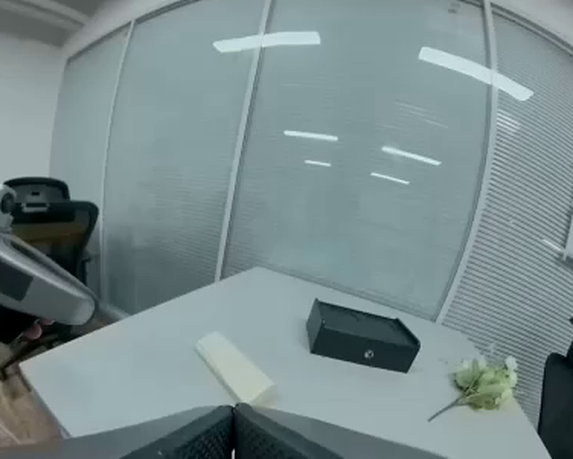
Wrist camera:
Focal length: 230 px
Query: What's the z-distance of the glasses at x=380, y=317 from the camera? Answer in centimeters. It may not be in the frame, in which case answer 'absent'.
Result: absent
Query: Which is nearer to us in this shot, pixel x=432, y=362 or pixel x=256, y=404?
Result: Pixel x=256, y=404
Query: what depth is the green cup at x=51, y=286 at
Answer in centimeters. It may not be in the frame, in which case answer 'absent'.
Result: absent
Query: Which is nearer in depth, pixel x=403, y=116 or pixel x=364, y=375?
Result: Pixel x=364, y=375
